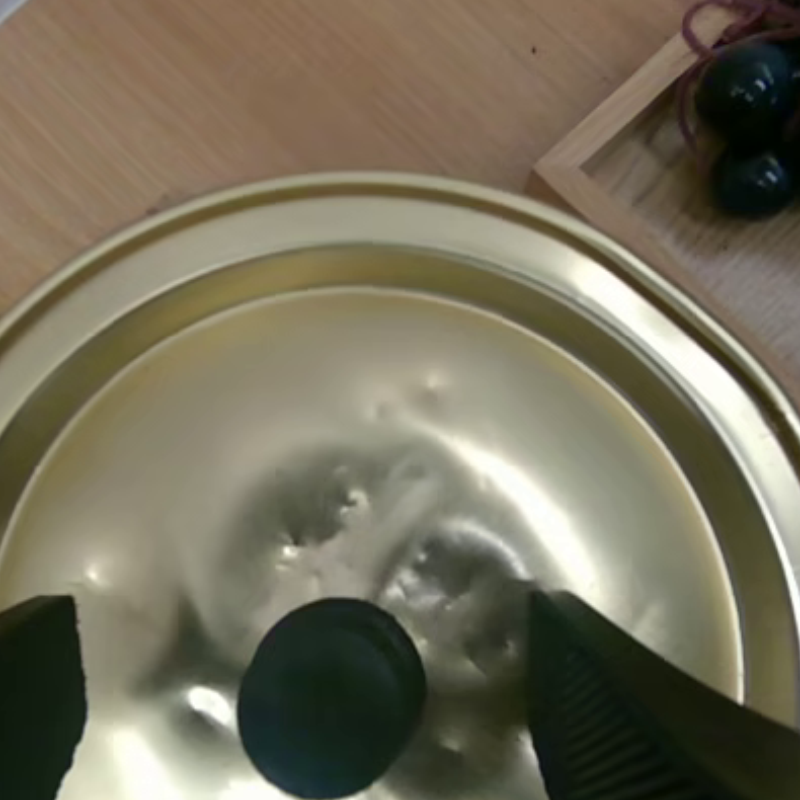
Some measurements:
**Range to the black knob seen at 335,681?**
4.1 inches

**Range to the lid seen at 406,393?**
5.4 inches

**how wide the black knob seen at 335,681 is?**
0.9 inches

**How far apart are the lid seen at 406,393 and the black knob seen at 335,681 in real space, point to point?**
2.1 inches

